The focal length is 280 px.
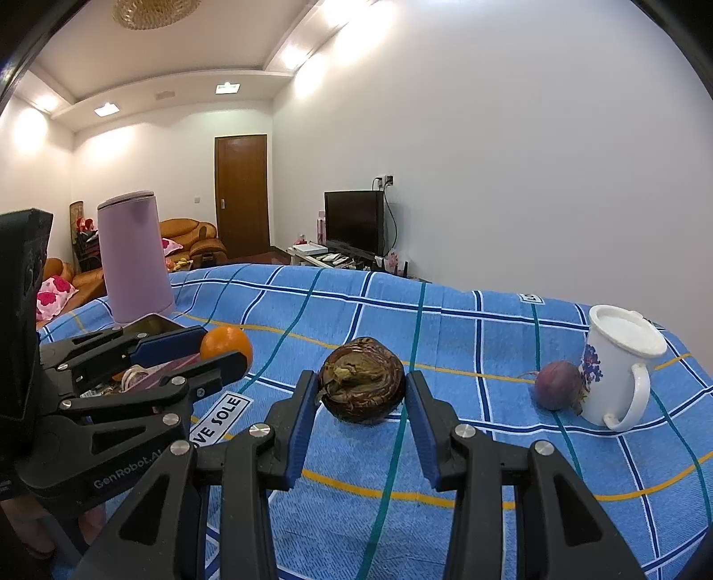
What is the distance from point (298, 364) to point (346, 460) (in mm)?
129

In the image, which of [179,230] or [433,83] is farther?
[179,230]

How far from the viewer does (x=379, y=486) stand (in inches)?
6.12

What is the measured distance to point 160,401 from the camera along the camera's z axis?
8.9 centimetres

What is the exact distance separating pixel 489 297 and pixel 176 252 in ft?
12.047

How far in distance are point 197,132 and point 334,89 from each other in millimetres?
2591

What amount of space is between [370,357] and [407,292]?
0.246 metres

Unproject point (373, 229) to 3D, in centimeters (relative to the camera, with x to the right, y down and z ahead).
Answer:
(9.0, -51.8, 178.6)

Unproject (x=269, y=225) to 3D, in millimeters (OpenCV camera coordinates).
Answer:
(-1503, -1362, 4276)

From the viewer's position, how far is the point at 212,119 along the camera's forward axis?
3076 millimetres

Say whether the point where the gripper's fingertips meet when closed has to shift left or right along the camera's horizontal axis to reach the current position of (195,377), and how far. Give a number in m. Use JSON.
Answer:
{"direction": "left", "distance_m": 0.083}

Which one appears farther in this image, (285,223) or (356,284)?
(285,223)

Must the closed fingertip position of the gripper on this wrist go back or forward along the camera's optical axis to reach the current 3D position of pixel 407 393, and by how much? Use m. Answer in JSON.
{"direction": "back", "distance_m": 0.020}

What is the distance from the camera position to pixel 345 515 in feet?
0.442

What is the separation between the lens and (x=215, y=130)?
3.173 metres

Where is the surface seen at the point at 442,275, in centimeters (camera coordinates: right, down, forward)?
(47.9, -18.2, 152.8)

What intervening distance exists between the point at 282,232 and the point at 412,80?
301.6 cm

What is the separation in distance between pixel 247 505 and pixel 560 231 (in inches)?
49.33

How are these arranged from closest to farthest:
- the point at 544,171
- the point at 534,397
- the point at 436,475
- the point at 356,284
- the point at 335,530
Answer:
the point at 436,475, the point at 335,530, the point at 534,397, the point at 356,284, the point at 544,171

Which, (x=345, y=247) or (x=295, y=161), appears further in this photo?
(x=295, y=161)

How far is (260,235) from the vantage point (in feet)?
13.887

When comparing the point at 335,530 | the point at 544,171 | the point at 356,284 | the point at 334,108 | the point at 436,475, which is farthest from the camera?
the point at 334,108

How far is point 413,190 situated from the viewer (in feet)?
5.130

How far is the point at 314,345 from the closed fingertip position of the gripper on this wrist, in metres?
0.192

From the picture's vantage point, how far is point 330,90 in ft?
6.683

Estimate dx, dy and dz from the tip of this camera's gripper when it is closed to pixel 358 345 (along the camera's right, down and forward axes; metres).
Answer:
(-0.002, -0.019, -0.005)

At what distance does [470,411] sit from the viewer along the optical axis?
21.7 cm
